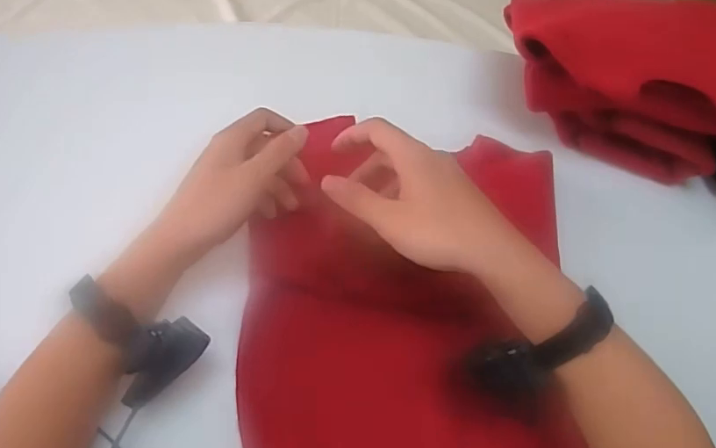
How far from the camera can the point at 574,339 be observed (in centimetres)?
32.9

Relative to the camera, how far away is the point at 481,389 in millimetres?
366

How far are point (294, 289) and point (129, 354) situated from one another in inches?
5.53

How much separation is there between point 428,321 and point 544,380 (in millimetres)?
107

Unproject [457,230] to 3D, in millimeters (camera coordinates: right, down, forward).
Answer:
(65, 3, 351)

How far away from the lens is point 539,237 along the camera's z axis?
47.4 cm

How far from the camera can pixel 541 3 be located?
525mm

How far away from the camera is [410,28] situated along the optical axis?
110.5cm

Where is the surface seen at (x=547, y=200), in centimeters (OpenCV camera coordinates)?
(17.7, -2.6, 48.4)

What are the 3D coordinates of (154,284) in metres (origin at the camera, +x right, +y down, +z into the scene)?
(-0.136, 0.038, 0.342)

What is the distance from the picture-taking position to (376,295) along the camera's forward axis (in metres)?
0.420

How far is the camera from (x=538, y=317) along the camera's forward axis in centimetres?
34.3

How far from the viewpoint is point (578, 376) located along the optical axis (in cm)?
33.0

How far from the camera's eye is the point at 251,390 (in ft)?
1.270
